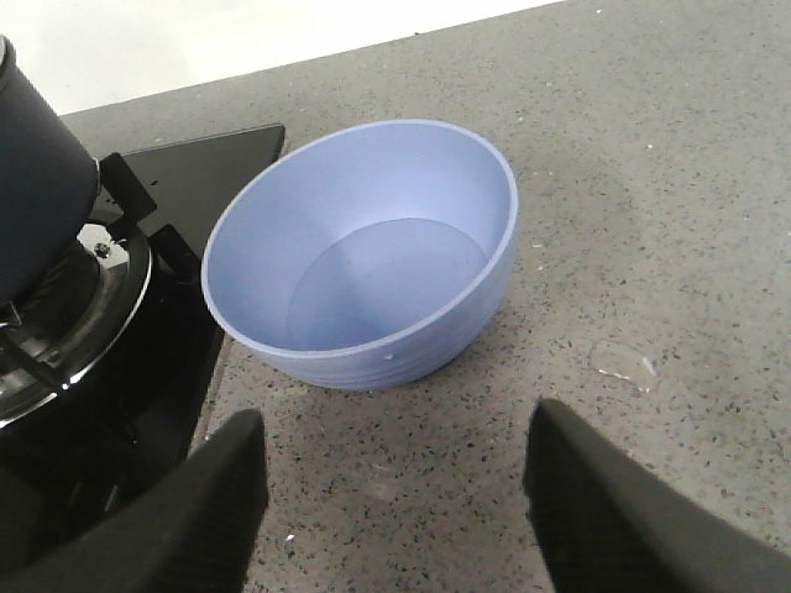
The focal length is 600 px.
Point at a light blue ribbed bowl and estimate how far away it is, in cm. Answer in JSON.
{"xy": [359, 262], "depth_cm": 34.3}
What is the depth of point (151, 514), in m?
0.077
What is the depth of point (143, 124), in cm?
54.9
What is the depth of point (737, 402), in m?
0.250
